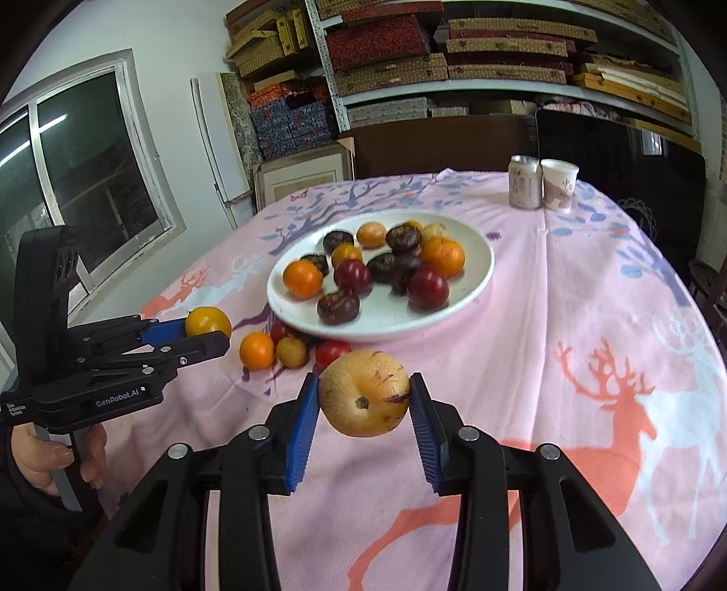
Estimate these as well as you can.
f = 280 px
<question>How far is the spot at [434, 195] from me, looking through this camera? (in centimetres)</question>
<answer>~52.8 cm</answer>
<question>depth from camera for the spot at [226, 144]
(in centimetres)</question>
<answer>~126.1 cm</answer>
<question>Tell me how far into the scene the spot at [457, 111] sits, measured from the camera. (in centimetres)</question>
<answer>~98.3 cm</answer>
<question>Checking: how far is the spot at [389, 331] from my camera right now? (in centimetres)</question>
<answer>~21.0 cm</answer>
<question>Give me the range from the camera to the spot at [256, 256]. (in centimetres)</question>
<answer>~45.9 cm</answer>
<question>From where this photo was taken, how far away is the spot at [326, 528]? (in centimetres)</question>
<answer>~12.9 cm</answer>
